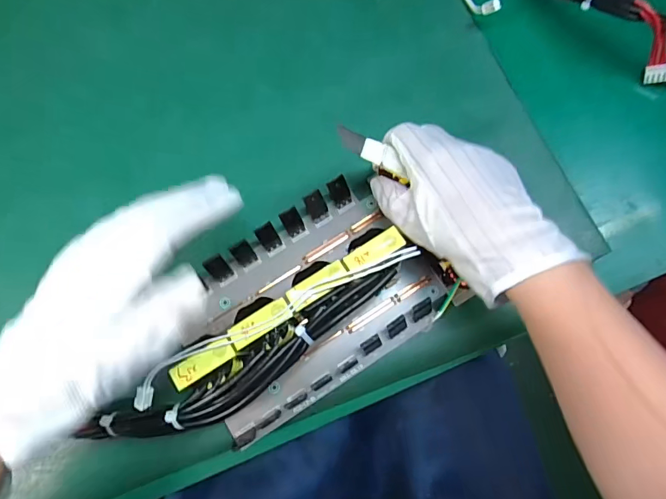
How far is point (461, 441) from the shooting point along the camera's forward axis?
1.321ft

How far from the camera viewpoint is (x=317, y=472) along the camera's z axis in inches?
15.33

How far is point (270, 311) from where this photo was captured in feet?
0.969

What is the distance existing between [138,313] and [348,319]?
165 millimetres

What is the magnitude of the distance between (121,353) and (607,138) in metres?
0.417

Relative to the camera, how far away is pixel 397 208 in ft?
0.987

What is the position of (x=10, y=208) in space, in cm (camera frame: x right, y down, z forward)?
(-28.9, -3.6, 38.6)

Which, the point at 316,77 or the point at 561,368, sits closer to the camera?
the point at 561,368

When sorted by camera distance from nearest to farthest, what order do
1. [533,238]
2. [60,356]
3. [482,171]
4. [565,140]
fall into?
[60,356] → [533,238] → [482,171] → [565,140]

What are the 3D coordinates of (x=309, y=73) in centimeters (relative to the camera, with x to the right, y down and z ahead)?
(-2.1, -16.2, 39.6)

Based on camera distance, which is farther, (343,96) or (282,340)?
(343,96)

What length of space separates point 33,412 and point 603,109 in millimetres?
473

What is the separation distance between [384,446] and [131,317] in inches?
11.07

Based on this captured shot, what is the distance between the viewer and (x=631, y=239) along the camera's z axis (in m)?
0.351

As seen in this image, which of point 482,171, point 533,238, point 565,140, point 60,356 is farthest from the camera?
point 565,140

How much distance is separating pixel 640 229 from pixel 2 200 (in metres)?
0.550

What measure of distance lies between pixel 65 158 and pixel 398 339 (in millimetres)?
330

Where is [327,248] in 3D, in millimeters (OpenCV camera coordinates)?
(-5, -1, 358)

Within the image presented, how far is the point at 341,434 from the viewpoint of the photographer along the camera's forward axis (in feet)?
1.260

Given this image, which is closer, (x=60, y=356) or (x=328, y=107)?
(x=60, y=356)

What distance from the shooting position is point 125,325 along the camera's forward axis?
22.5 cm

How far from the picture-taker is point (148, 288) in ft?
0.743

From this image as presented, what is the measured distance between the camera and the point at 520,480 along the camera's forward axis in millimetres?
410
